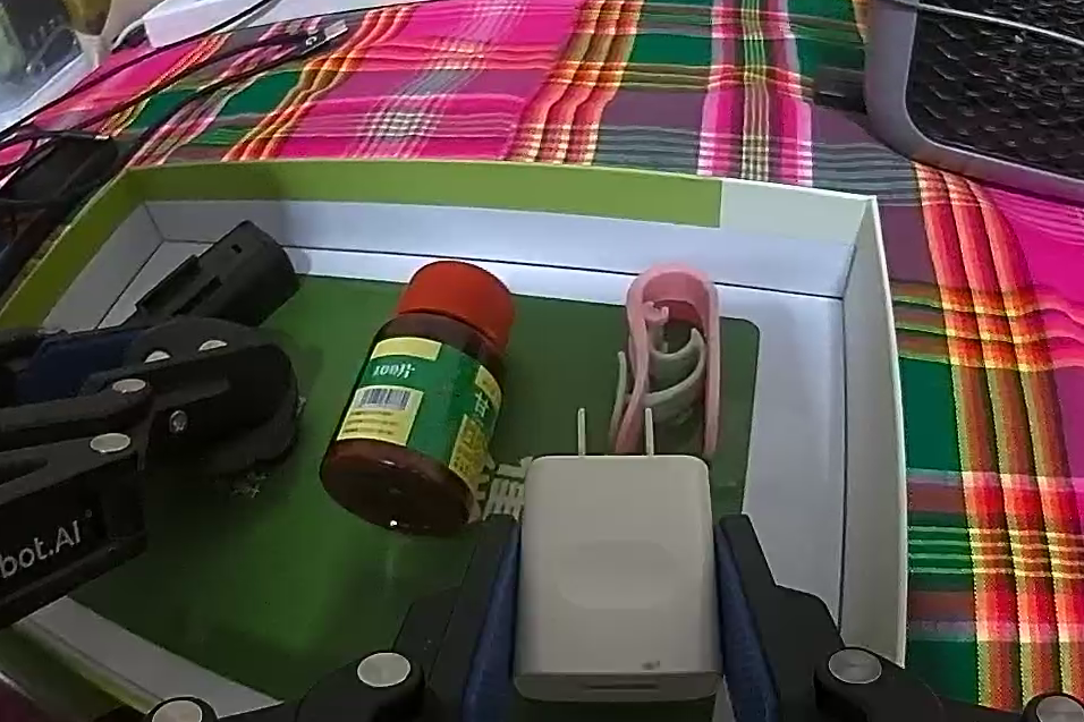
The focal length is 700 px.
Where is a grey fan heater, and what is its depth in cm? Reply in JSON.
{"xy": [1035, 9], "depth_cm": 16.2}
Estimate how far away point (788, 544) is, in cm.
13.7
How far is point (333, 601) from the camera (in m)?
0.13
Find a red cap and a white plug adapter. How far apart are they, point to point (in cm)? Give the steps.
Red cap: pixel (460, 302), depth ≈ 14.8 cm
White plug adapter: pixel (616, 576), depth ≈ 10.7 cm
Difference in the image plane ≈ 5.7 cm
Depth difference = 14.8 − 10.7 = 4.1 cm
Straight-line distance = √(difference in the image plane² + depth difference²) = √(5.7² + 4.1²) = 7.0 cm
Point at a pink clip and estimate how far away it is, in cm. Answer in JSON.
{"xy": [672, 349], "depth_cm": 15.8}
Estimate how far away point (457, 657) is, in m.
0.08
